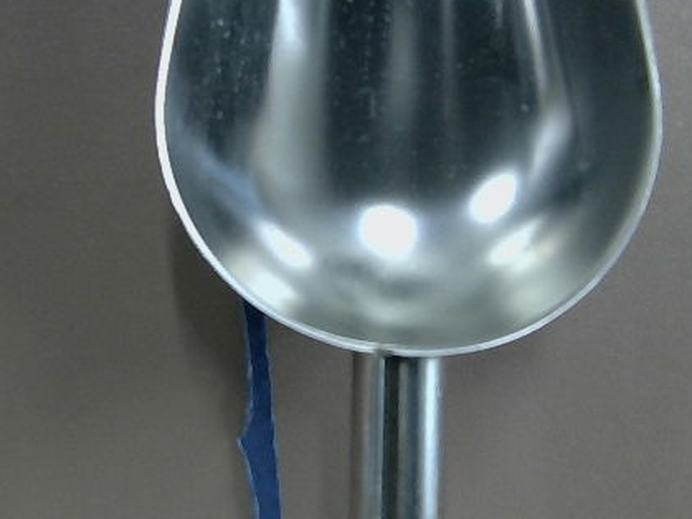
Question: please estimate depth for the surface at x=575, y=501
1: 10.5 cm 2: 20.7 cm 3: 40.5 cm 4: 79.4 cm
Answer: 2

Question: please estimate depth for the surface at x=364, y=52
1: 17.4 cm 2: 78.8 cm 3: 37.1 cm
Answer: 1

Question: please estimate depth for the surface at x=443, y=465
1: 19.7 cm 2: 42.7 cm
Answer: 1

